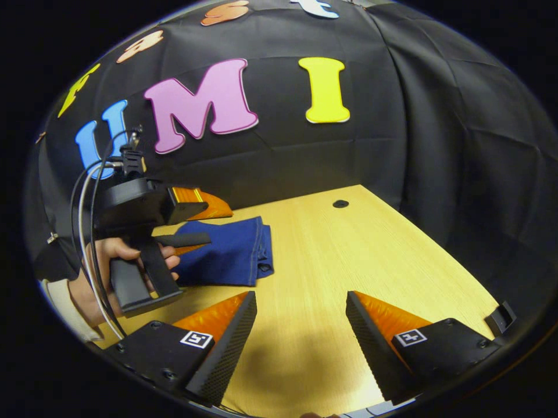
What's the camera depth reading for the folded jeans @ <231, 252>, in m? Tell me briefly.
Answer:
0.402m.
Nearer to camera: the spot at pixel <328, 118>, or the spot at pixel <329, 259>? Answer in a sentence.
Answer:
The closer one is the spot at pixel <329, 259>.
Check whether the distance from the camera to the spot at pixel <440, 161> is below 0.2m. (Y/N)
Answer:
N.
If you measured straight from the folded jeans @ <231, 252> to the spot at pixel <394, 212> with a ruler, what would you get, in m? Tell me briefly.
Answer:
About 0.457m apart.
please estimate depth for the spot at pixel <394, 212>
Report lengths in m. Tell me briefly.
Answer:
Approximately 0.465m.
